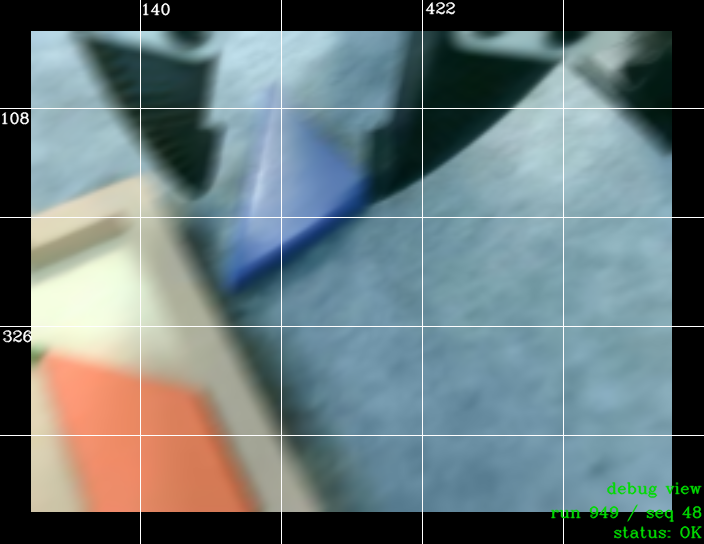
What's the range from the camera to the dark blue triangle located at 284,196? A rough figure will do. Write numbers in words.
Five inches.

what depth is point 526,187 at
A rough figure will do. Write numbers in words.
Five inches.

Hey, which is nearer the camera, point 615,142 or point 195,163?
Point 195,163.

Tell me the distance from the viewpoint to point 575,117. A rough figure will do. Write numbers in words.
Six inches.

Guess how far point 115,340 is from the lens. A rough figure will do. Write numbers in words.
Four inches.

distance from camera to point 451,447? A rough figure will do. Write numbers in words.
Four inches.

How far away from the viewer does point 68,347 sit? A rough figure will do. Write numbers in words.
Four inches.

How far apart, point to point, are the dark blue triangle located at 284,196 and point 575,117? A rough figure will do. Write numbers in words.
Four inches.

